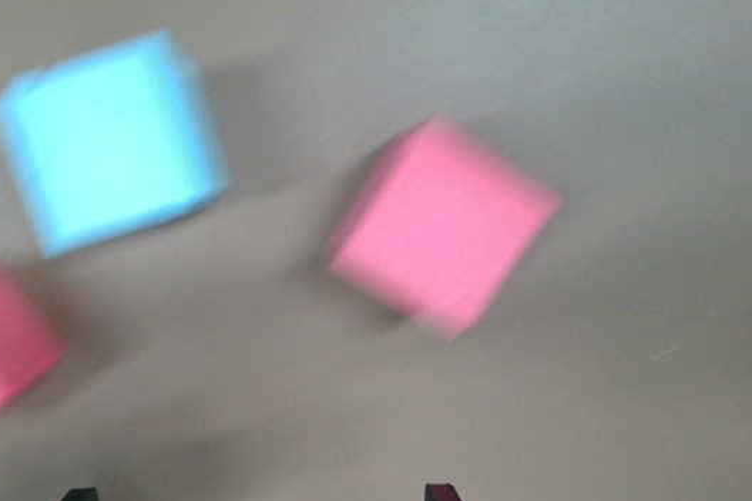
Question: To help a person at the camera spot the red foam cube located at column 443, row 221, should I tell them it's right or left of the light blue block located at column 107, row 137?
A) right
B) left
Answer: A

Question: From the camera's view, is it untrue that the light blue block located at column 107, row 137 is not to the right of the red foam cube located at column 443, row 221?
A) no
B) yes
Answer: A

